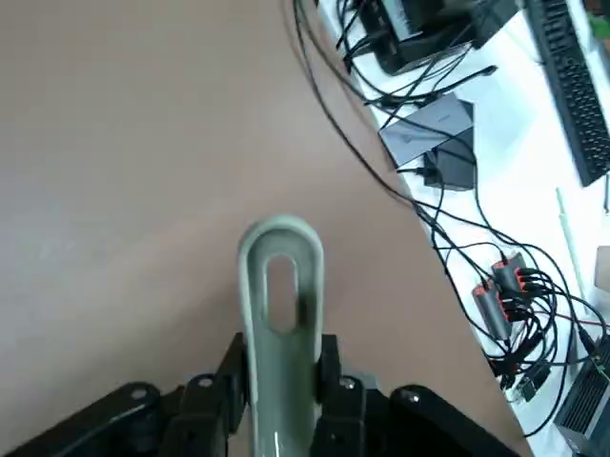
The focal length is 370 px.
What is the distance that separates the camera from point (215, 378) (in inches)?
4.44

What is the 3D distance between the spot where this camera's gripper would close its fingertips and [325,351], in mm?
30

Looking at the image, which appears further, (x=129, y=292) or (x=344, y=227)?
(x=344, y=227)

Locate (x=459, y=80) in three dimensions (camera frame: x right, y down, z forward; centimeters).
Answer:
(27.4, -27.5, 65.7)

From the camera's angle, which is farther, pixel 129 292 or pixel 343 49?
pixel 343 49

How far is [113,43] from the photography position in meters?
0.416

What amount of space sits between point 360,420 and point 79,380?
39.6 cm

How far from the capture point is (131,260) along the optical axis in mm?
407

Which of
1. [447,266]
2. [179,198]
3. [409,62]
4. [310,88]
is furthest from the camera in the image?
[447,266]

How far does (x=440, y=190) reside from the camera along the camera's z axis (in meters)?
0.620

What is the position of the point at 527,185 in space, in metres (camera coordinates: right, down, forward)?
(0.433, -0.095, 0.719)

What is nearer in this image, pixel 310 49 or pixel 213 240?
pixel 213 240

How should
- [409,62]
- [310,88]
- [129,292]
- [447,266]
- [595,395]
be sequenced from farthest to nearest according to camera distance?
[595,395]
[447,266]
[409,62]
[310,88]
[129,292]

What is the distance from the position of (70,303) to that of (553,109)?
3.040ft

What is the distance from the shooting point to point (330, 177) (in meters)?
0.527

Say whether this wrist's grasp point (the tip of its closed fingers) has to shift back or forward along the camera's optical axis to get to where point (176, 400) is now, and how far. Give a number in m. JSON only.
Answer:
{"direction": "back", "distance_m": 0.048}

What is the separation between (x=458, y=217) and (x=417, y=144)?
15.6 centimetres

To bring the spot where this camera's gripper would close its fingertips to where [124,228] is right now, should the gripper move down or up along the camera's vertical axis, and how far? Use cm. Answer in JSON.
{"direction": "up", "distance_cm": 5.6}

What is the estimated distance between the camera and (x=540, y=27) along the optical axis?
0.753m

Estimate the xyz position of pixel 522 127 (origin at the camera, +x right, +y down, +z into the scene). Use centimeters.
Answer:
(42.8, -21.2, 72.7)

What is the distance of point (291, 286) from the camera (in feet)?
1.595

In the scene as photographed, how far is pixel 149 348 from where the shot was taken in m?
0.408

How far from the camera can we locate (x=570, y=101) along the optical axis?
0.776 meters

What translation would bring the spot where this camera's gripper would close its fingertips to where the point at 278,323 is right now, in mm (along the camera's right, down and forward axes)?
(-28, 64, 319)

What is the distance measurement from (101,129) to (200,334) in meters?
0.257

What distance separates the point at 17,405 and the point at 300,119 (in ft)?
1.479

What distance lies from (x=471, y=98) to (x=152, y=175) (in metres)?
0.564
